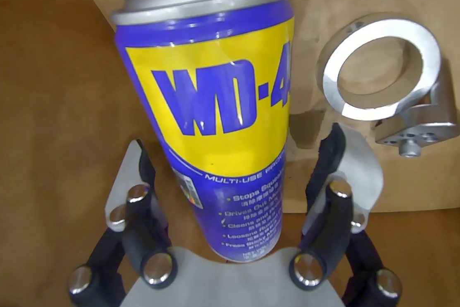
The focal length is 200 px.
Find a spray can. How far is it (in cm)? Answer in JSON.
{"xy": [204, 25], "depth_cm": 5.0}
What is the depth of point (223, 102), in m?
0.06
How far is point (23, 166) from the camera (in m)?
0.07
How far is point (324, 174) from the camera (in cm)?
8.9
